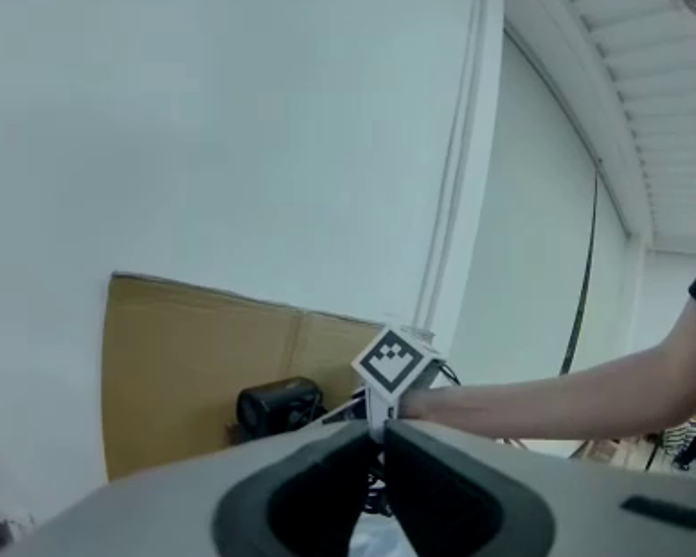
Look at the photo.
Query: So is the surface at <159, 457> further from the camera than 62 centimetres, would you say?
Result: no
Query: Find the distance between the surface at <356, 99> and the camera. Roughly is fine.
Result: Depth: 49 centimetres.
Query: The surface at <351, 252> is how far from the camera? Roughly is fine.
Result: It's 52 centimetres away.
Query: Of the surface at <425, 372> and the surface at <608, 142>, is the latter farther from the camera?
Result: yes
